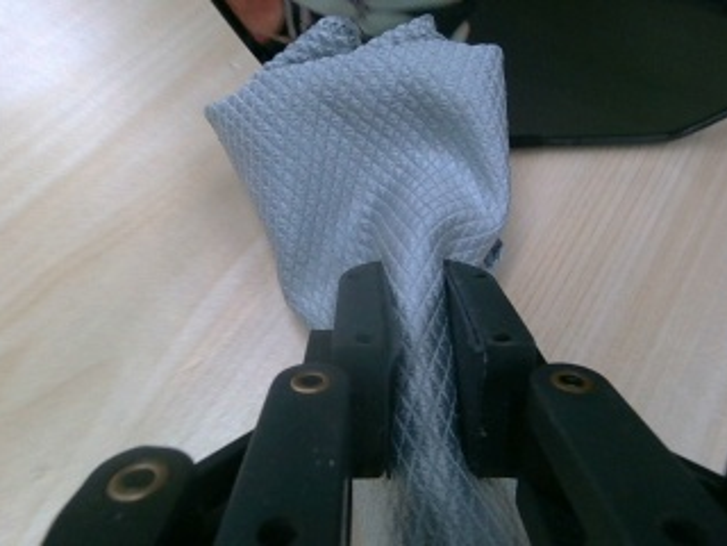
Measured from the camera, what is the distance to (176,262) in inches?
5.20

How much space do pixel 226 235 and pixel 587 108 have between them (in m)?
0.114

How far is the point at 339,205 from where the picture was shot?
0.097 metres

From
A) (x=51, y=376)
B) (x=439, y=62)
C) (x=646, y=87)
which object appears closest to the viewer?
(x=439, y=62)

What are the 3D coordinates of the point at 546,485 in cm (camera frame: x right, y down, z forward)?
(2.4, 2.8, 6.5)

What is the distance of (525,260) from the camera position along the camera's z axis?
0.136 meters

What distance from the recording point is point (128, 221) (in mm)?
137

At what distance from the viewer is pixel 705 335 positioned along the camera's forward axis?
12.9 cm

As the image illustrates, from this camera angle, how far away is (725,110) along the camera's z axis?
145 mm

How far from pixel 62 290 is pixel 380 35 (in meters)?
0.102

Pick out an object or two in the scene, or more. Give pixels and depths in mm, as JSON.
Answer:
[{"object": "grey cleaning cloth", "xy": [385, 160], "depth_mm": 94}]

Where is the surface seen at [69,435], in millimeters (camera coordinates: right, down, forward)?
(-68, 38, 113)

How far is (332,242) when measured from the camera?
9.9 cm

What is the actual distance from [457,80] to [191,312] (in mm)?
85

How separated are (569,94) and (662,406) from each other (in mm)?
93

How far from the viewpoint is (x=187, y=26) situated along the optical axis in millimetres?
168

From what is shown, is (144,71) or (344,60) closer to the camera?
(344,60)

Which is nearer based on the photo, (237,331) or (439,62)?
(439,62)
